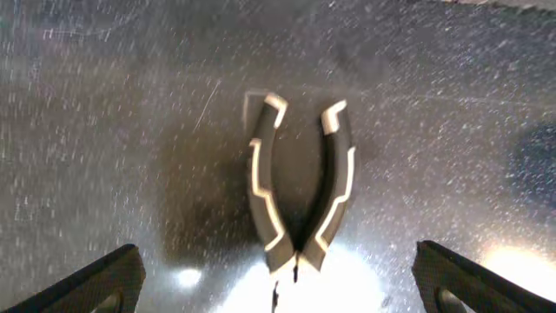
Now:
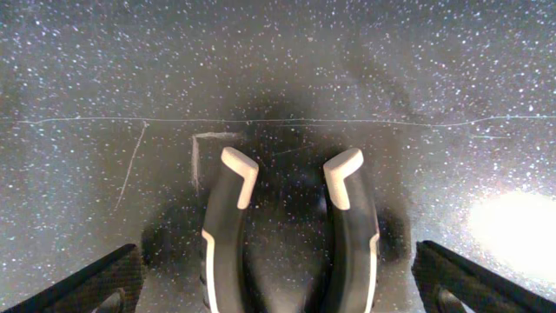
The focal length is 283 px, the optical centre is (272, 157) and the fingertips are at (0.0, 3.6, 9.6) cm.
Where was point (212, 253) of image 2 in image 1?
[258, 151]
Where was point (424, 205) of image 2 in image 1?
[381, 145]
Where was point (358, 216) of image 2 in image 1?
[342, 136]
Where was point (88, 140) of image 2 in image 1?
[182, 88]
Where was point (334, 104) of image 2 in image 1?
[328, 81]
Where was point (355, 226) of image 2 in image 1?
[341, 141]
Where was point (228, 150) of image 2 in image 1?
[270, 95]
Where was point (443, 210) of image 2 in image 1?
[392, 149]
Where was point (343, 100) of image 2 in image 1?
[334, 79]
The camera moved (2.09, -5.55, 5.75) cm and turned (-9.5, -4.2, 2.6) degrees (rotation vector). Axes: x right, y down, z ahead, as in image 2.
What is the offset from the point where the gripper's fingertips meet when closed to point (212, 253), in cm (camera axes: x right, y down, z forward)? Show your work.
In image 1: (258, 151)
Lens distortion: small
With the camera's turn undone = (258, 151) rotated by (9.5, 4.2, -2.6) degrees = (277, 104)
Disparity in y = 104 − 253 = -149 px
Pixels from centre = 104 − 157 = -53 px
Depth = (focal length × move down − pixels from centre × move ahead) ÷ disparity = (283 × (-5.55) − (-53) × 5.75) ÷ (-149) = (-1570.65 − (-304.75)) ÷ (-149) = -1265.9 ÷ (-149) = 8.5 cm
Right of the camera = (x − centre x) × depth ÷ focal length = (212 − 272) × 8.5 ÷ 283 = -1.8 cm
Down from the camera = (y − centre y) × depth ÷ focal length = (253 − 157) × 8.5 ÷ 283 = 2.9 cm
From the fingertips = (right, down, depth) − fingertips = (-1.8, 2.9, 8.5) − (0.0, 3.6, 9.6) = (-1.8, -0.7, -1.1) cm
Between the fingers? maybe
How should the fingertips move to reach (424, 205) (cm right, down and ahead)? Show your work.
In image 1: (381, 145)
Lens distortion: small
With the camera's turn undone = (381, 145) rotated by (9.5, 4.2, -2.6) degrees = (407, 90)
Disparity in y = 90 − 205 = -115 px
Pixels from centre = 90 − 157 = -67 px
Depth = (focal length × move down − pixels from centre × move ahead) ÷ disparity = (283 × (-5.55) − (-67) × 5.75) ÷ (-115) = (-1570.65 − (-385.25)) ÷ (-115) = -1185.4 ÷ (-115) = 10.3 cm
Right of the camera = (x − centre x) × depth ÷ focal length = (424 − 272) × 10.3 ÷ 283 = 5.5 cm
Down from the camera = (y − centre y) × depth ÷ focal length = (205 − 157) × 10.3 ÷ 283 = 1.7 cm
From the fingertips = (right, down, depth) − fingertips = (5.5, 1.7, 10.3) − (0.0, 3.6, 9.6) = (5.5, -1.9, 0.7) cm
Between the fingers? no
